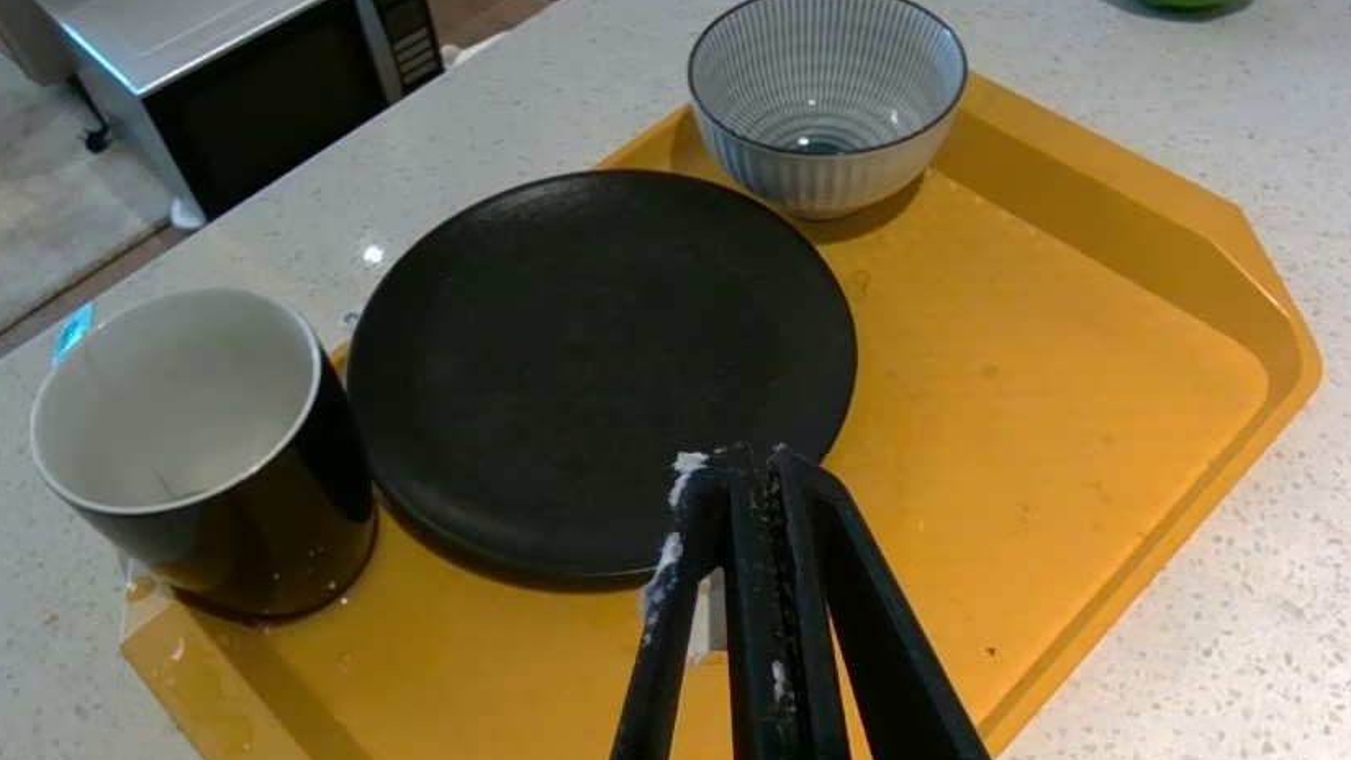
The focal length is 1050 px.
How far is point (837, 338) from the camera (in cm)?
43.2
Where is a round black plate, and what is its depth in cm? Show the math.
Position in the image: (596, 364)
Edge pixels: (389, 504), (794, 229)
Size in pixels = √((794 − 389)² + (504 − 229)²) = 490 px
Actual size ≈ 20.8 cm
Distance from the camera = focal length × actual size ÷ size in pixels = 1050 × 20.8 ÷ 490 = 44.6 cm
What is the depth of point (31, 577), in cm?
41.8
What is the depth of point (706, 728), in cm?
35.8
